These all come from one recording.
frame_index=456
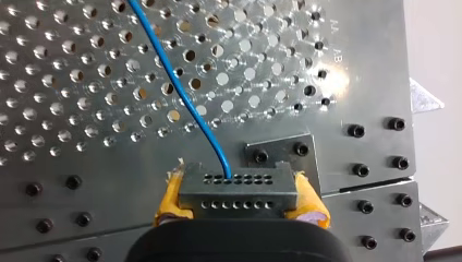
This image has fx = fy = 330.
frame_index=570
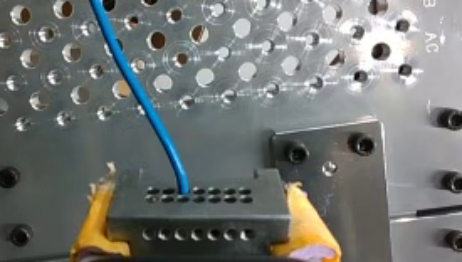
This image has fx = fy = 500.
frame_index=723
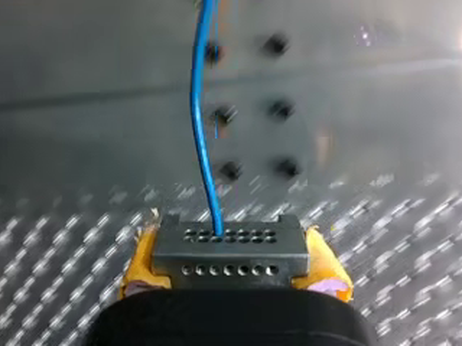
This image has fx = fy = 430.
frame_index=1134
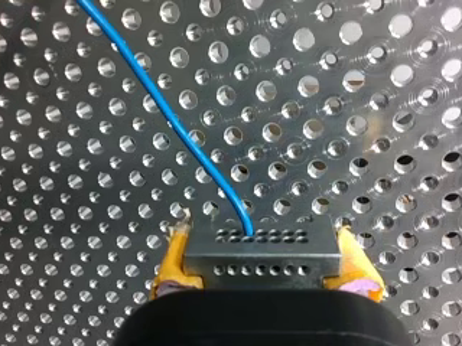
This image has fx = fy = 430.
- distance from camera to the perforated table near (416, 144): 192 mm
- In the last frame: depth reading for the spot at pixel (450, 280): 210 mm
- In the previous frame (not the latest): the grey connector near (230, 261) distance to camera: 110 mm
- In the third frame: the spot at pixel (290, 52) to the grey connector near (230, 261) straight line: 125 mm
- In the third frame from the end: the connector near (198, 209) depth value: 111 mm
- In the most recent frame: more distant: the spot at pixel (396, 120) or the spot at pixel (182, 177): The spot at pixel (182, 177)
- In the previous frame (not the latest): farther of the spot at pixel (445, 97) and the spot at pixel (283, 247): The spot at pixel (445, 97)
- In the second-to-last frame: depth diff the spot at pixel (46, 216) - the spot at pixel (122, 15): 41 mm
